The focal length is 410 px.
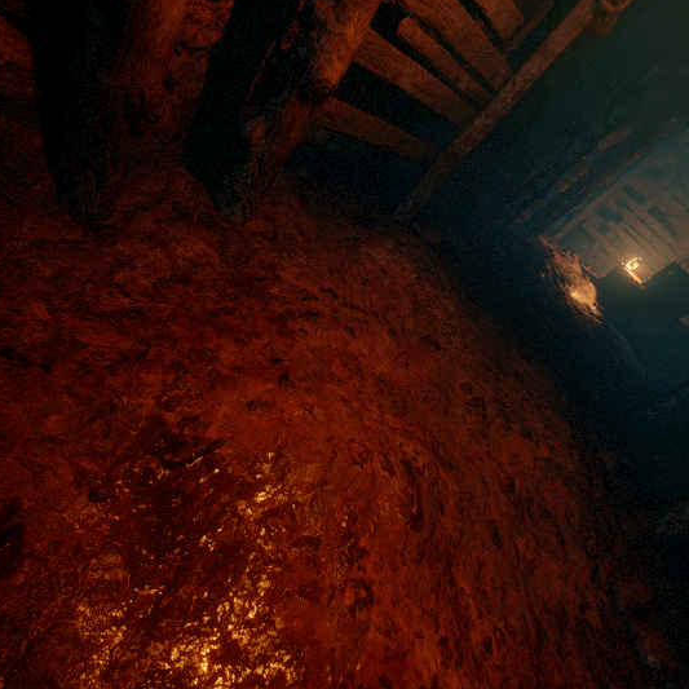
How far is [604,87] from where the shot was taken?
6.57 metres

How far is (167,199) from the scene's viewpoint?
113 inches

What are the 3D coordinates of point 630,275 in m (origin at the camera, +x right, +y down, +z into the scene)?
(7.90, -1.94, 11.51)

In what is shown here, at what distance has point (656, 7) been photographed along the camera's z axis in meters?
5.69

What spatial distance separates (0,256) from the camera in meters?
1.90

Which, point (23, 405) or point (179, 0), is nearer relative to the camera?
point (23, 405)

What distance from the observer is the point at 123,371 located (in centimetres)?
195

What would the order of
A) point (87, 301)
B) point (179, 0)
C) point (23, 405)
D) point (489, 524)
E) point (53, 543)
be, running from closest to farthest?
1. point (53, 543)
2. point (23, 405)
3. point (179, 0)
4. point (87, 301)
5. point (489, 524)

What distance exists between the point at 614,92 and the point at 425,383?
20.2 ft

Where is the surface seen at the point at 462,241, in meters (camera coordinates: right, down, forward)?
(1.89, -1.68, 6.60)

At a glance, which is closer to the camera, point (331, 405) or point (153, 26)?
point (153, 26)

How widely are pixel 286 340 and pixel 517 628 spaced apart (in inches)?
86.6

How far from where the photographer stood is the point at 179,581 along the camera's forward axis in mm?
1570

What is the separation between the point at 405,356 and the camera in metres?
3.64

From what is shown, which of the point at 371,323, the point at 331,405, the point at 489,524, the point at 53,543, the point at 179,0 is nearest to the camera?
the point at 53,543

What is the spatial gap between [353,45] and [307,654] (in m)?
3.04

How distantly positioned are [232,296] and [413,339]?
1822mm

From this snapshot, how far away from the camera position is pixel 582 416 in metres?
5.19

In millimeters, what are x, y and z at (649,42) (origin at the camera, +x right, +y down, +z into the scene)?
(4731, -4711, 6214)

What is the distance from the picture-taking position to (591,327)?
8.58 metres

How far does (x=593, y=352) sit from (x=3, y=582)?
8334 mm

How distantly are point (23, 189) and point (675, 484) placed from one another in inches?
271

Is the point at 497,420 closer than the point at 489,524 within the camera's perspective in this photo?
No
